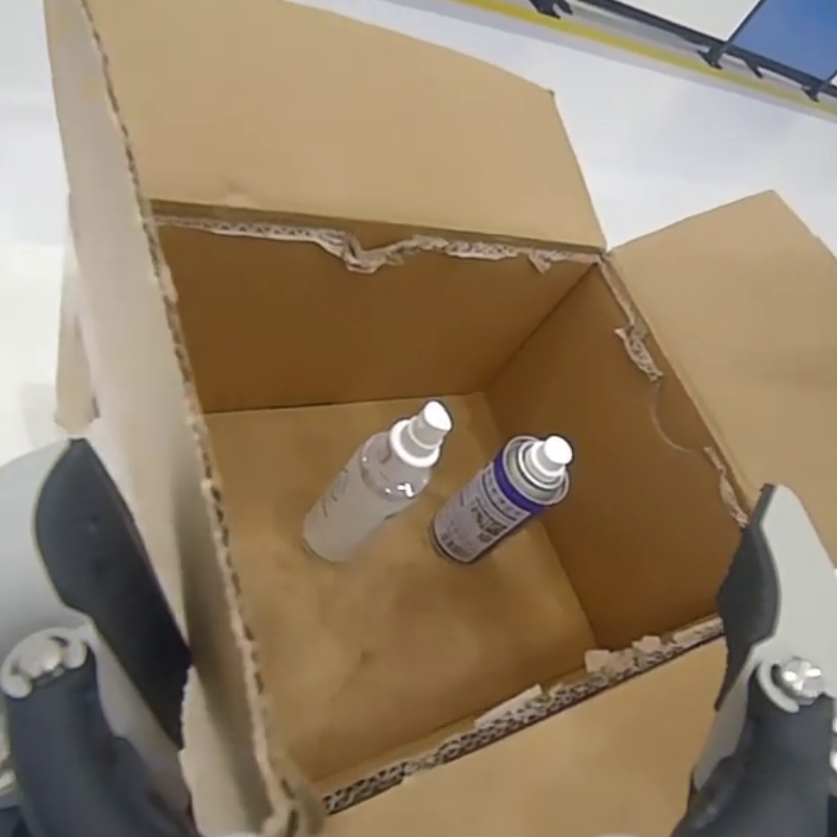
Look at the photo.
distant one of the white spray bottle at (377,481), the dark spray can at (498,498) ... The dark spray can
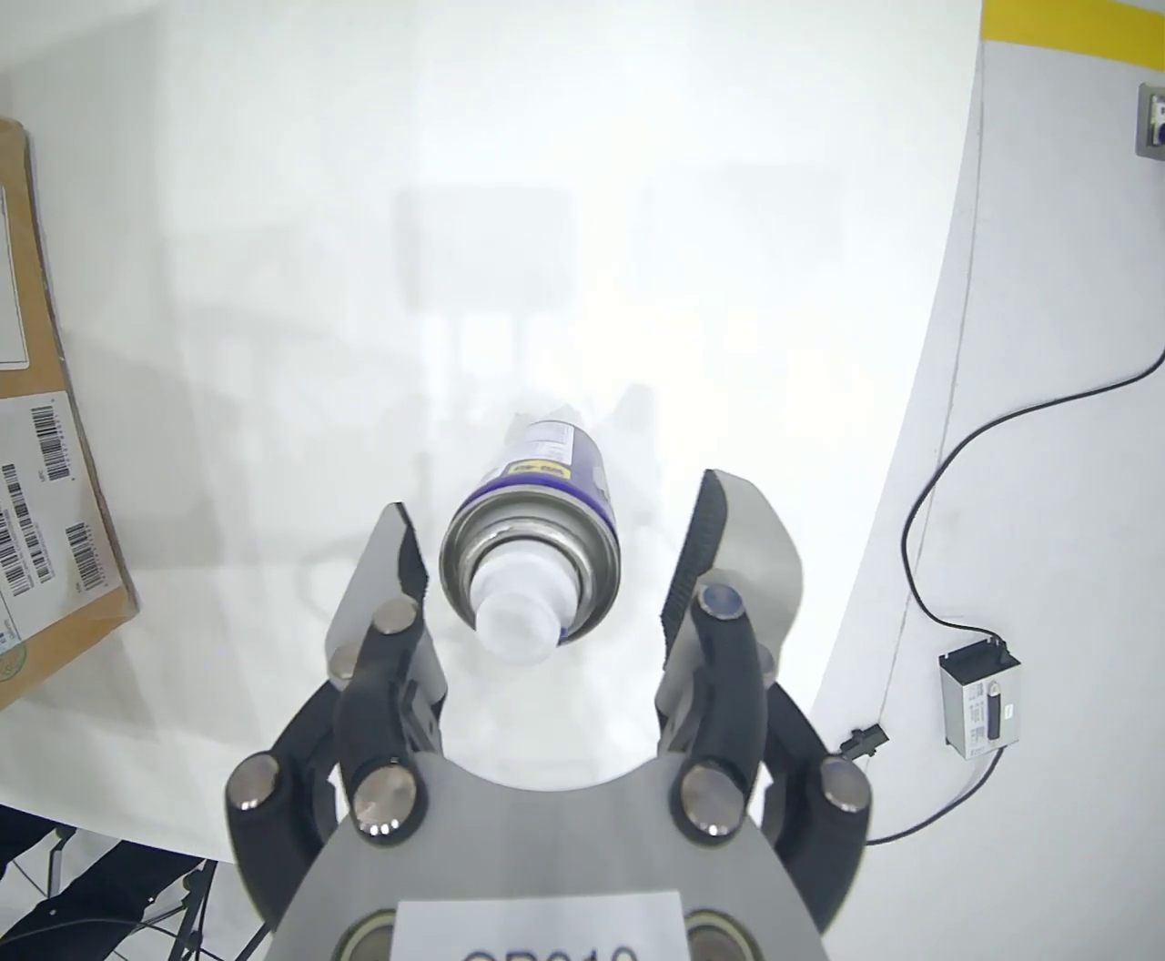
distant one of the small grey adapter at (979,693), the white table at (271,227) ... The small grey adapter
